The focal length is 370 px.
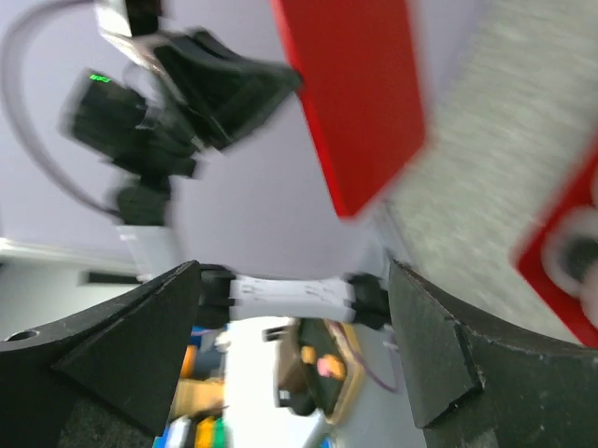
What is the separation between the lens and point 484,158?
22.84 inches

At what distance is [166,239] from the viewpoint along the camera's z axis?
45.1 cm

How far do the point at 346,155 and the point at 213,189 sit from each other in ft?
1.904

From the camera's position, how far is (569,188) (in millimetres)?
367

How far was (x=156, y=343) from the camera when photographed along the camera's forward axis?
105 millimetres

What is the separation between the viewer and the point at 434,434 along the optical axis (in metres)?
0.093

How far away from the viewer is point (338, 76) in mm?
277

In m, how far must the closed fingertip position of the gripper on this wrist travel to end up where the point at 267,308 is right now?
0.475

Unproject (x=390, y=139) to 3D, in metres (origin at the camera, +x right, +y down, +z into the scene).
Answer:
(0.075, -0.074, 0.327)

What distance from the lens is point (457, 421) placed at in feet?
0.258

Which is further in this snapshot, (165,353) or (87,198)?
(87,198)

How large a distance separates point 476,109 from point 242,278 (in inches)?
19.30

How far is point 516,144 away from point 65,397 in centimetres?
58.8

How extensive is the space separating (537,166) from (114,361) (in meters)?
0.537

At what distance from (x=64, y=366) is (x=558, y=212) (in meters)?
0.445

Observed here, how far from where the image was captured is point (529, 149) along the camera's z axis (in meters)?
0.496

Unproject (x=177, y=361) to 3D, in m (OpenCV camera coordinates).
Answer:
(-0.043, 0.047, 0.122)

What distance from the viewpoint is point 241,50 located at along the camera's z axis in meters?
0.653

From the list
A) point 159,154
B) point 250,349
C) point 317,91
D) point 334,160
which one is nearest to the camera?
point 317,91

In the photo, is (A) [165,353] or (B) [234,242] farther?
(B) [234,242]

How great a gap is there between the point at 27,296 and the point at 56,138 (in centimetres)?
266.8

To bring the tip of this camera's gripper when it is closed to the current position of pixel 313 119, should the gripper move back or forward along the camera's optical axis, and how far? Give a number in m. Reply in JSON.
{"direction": "forward", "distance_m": 0.131}

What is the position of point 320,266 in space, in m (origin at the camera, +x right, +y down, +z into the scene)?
(0.038, 0.120, 1.000)

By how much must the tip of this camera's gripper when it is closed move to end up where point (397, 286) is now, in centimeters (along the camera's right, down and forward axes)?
(3.8, 0.4, -1.8)

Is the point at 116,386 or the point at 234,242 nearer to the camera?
the point at 116,386

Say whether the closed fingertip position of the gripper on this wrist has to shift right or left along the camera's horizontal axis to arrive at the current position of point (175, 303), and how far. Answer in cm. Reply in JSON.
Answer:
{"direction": "left", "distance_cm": 3.7}

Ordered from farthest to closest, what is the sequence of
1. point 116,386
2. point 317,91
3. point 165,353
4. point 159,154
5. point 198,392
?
point 198,392 → point 159,154 → point 317,91 → point 165,353 → point 116,386
